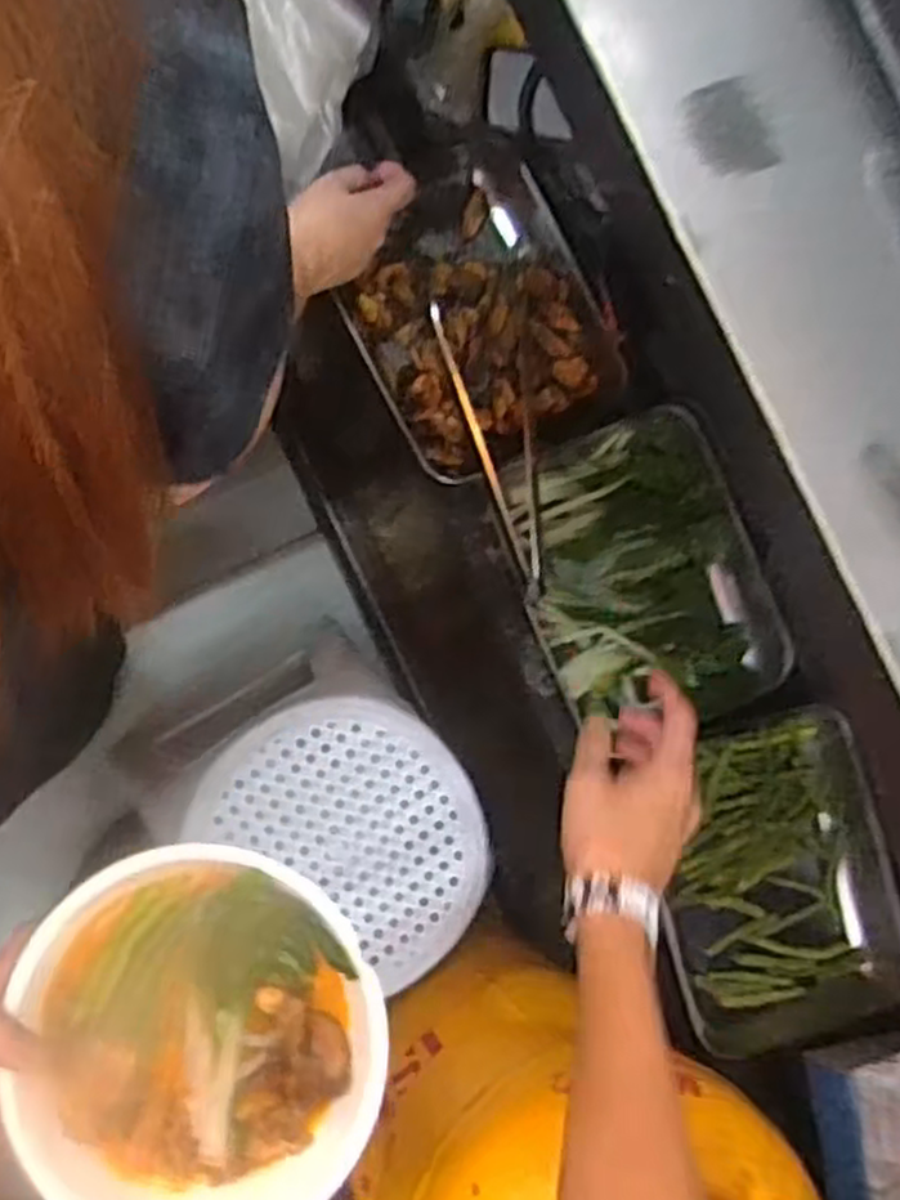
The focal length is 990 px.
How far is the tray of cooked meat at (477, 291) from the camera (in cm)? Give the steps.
Endpoints: (450, 146), (600, 419)
Real size ~ 26.4 cm
Size in pixels = sqrt((600 - 450)**2 + (419 - 146)**2) = 311 px
Distance = focal length * real size / size in pixels = 990 * 26.4 / 311 = 84.0 cm
